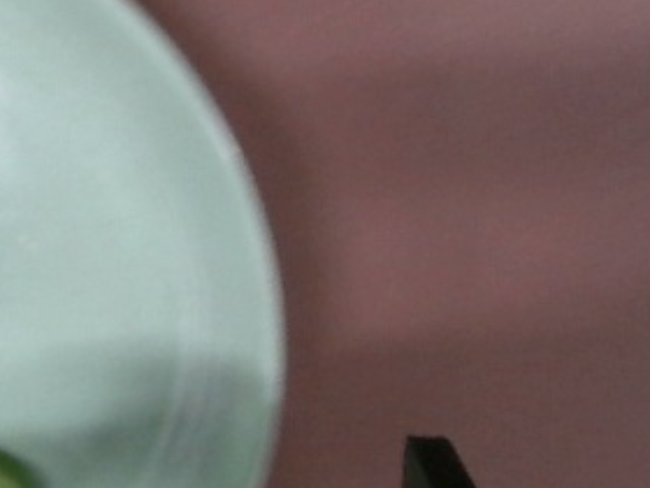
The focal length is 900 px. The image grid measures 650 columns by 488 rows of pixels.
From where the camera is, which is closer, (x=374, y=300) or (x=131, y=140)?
(x=131, y=140)

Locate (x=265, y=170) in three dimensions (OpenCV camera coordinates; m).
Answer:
(-0.014, -0.017, 0.208)

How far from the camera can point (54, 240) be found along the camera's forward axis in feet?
0.660

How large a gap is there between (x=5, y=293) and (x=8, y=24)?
0.204 feet

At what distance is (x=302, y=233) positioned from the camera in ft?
0.694

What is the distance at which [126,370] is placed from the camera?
20.8 centimetres

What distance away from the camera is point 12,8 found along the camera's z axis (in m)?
0.184

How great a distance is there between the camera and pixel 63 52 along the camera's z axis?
0.618ft

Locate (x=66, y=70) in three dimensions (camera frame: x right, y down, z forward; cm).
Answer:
(-5.7, -3.8, 19.1)

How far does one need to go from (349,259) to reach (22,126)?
0.267ft

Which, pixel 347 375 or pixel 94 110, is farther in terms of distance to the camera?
pixel 347 375

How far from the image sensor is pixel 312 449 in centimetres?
22.3

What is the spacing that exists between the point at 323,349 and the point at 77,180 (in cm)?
7.0

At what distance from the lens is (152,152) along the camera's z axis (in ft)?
0.637

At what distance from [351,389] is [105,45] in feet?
0.325

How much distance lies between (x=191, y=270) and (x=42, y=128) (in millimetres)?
46

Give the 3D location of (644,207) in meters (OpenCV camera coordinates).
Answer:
(0.072, -0.009, 0.219)

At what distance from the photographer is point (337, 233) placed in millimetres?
212

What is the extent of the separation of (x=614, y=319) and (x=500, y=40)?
70 millimetres

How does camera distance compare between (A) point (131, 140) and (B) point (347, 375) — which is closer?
(A) point (131, 140)

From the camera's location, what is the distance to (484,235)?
0.216 m
